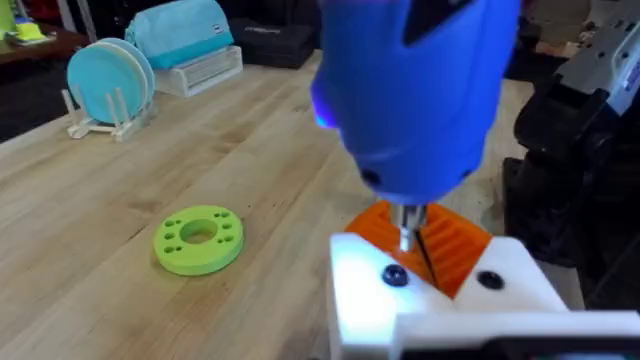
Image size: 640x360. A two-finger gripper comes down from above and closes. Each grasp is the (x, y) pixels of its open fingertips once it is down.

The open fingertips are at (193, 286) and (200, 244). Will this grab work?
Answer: Yes

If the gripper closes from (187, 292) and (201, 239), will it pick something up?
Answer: Yes

